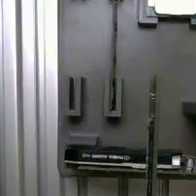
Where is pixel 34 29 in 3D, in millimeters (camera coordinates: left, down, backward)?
(59, -64, -372)

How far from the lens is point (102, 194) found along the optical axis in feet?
1.19

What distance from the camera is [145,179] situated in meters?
0.36

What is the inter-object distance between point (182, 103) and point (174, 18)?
7.8 centimetres

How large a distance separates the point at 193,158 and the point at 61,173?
12.9 cm

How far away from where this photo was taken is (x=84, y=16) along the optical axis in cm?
36.3

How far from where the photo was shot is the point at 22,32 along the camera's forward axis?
37.2 centimetres

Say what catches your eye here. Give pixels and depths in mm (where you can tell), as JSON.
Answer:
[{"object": "ram stick", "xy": [150, 180]}, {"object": "tray", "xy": [98, 37], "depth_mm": 362}]

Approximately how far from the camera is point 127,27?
36.1cm

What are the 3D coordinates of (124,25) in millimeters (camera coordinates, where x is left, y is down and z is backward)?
(-25, -66, -361)

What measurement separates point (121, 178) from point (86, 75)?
104 mm

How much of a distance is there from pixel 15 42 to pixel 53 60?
41mm

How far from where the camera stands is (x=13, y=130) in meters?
0.37

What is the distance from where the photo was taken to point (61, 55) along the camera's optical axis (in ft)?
1.20

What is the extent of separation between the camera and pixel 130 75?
0.36m
